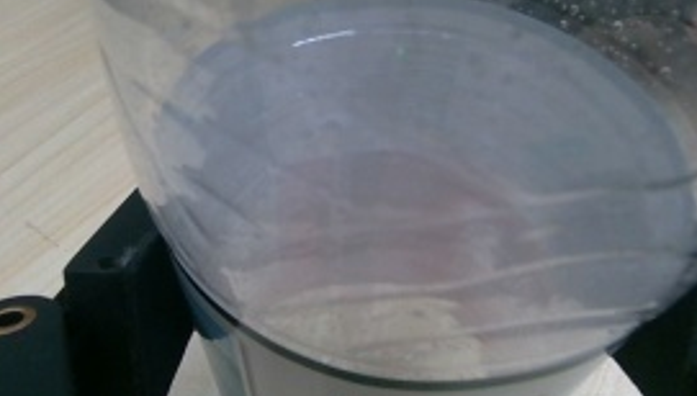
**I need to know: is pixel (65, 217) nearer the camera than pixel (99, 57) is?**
yes

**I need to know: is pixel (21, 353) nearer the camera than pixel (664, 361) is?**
yes

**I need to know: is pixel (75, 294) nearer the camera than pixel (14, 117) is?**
yes

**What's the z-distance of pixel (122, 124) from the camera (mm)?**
247 millimetres

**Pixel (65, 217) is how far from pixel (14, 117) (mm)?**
71 millimetres

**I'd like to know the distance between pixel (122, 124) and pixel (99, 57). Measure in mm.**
57 millimetres

